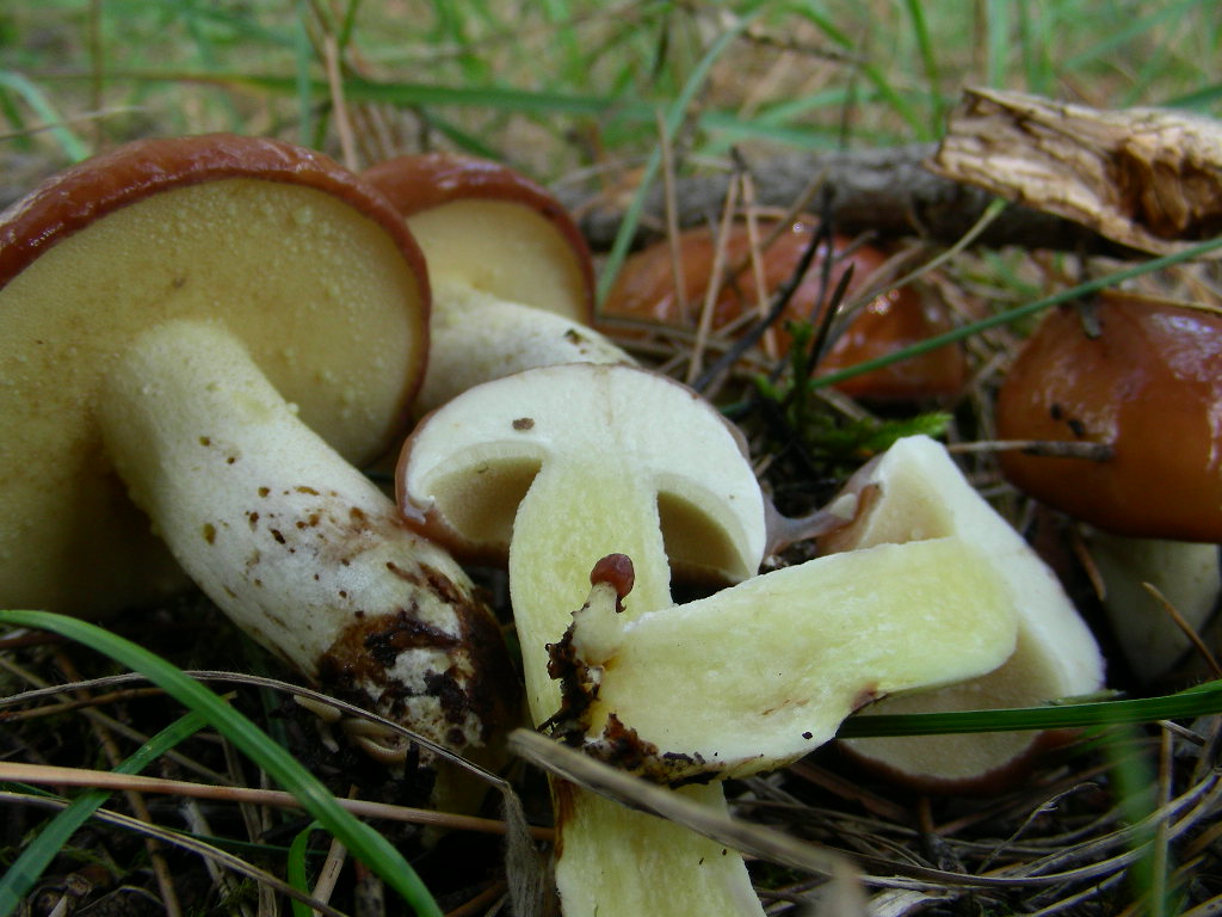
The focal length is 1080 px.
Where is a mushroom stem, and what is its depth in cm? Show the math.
Position in the image: (297, 537)
Edges: (121, 357), (492, 731)
Apparent size = sqrt((492 - 121)^2 + (731 - 357)^2) = 527 px
Actual size ≈ 6.7 cm
Distance = focal length * actual size / apparent size = 1080 * 6.7 / 527 = 13.7 cm
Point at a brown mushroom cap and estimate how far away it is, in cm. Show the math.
Position in the image: (776, 270)
Edges: (631, 256), (962, 354)
Apparent size = sqrt((962 - 631)^2 + (354 - 256)^2) = 345 px
Actual size ≈ 6.8 cm
Distance = focal length * actual size / apparent size = 1080 * 6.8 / 345 = 21.3 cm
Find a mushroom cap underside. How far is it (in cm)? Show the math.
Position in the image: (584, 429)
Edges: (405, 448), (753, 477)
Apparent size = sqrt((753 - 405)^2 + (477 - 448)^2) = 349 px
Actual size ≈ 4.5 cm
Distance = focal length * actual size / apparent size = 1080 * 4.5 / 349 = 13.9 cm
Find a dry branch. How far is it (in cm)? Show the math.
Position in the image: (852, 203)
Edges: (559, 194), (1121, 247)
Apparent size = sqrt((1121 - 559)^2 + (247 - 194)^2) = 564 px
Actual size ≈ 11.5 cm
Distance = focal length * actual size / apparent size = 1080 * 11.5 / 564 = 22.0 cm
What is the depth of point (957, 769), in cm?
14.4
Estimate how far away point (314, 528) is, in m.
0.135
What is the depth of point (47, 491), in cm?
14.8
